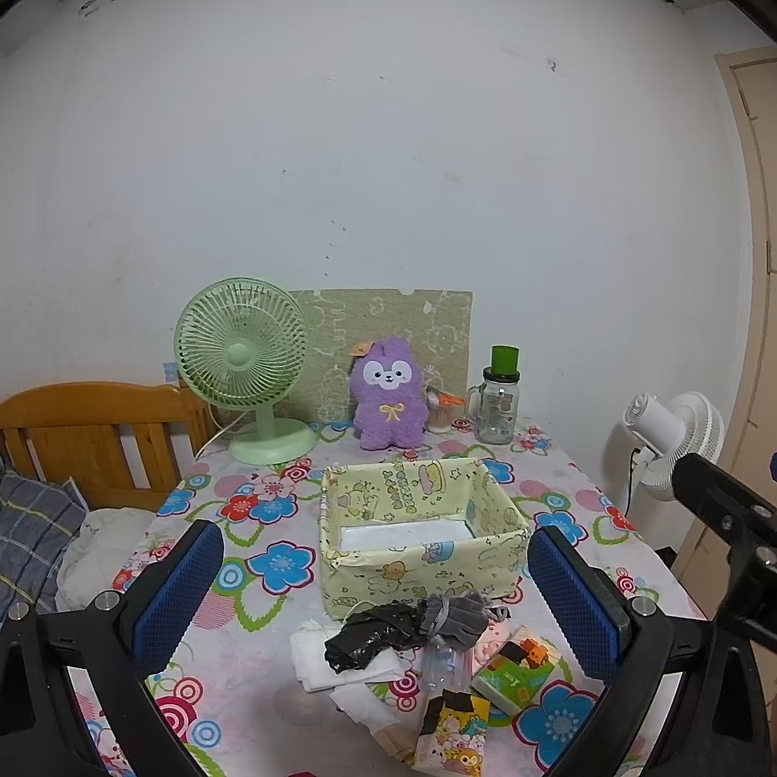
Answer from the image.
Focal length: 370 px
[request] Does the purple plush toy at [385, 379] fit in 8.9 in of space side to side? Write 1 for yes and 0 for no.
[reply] 1
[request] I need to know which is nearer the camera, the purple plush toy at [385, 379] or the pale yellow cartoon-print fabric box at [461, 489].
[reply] The pale yellow cartoon-print fabric box
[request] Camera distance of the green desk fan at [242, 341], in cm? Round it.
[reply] 51 cm
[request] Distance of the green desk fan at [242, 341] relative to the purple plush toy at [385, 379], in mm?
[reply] 282 mm
